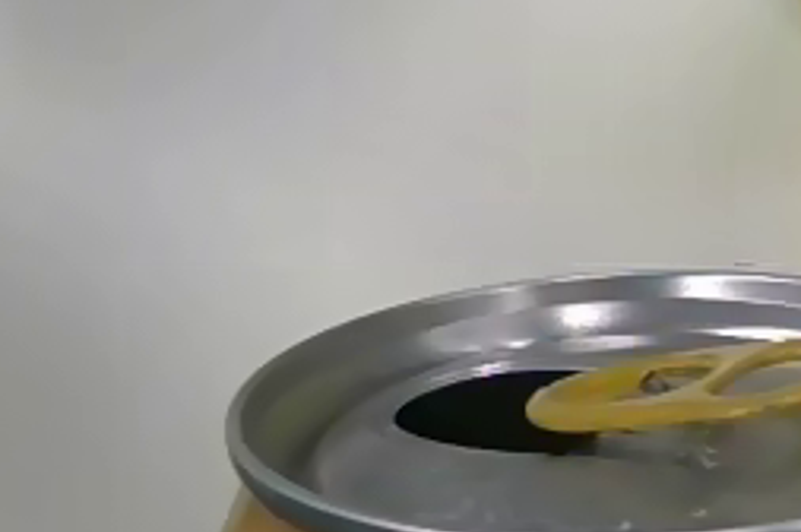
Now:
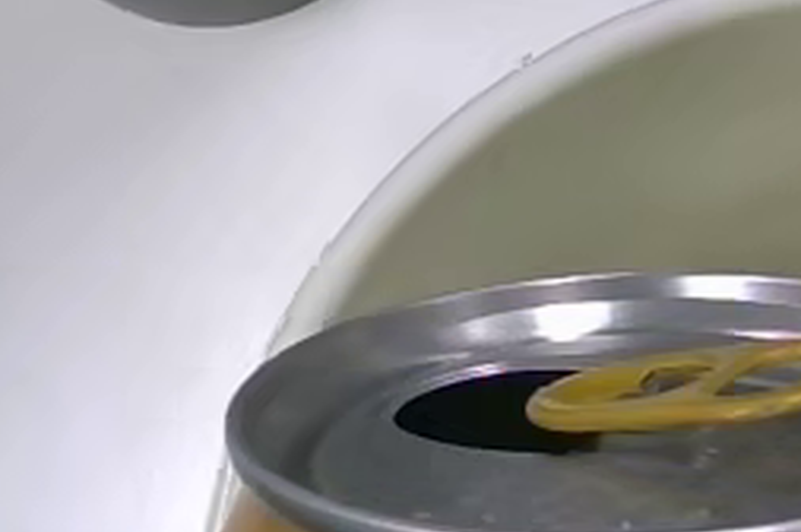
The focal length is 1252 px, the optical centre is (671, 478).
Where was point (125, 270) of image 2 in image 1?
out of view
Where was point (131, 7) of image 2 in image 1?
out of view
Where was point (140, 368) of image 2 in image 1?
out of view
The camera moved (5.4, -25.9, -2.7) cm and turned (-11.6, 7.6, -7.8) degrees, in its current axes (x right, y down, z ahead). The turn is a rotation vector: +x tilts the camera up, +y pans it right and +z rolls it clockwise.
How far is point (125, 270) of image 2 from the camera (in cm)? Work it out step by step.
Match in image 1: out of view, so can't triangulate
Depth by eye ≈ 43.7 cm
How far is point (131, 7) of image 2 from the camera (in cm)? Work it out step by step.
Match in image 1: out of view, so can't triangulate
Depth by eye ≈ 42.3 cm
